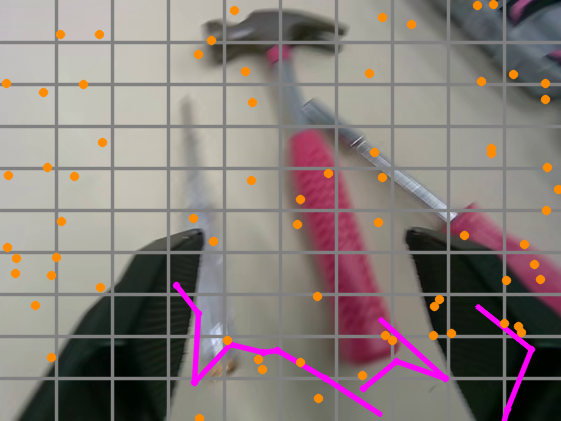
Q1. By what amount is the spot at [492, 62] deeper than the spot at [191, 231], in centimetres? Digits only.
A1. 10.9

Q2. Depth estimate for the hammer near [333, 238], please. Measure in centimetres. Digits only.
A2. 14.7

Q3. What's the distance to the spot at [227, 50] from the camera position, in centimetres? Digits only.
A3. 19.2

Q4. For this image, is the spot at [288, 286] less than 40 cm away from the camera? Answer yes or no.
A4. yes

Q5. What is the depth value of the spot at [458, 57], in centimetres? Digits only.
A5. 21.6

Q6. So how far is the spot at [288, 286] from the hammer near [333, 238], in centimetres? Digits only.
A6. 3.1

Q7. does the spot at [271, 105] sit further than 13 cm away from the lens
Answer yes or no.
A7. yes

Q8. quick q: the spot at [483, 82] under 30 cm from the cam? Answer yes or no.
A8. yes

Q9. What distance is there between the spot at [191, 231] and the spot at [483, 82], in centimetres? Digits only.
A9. 20.1

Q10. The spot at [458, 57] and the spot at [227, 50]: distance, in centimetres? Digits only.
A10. 14.4

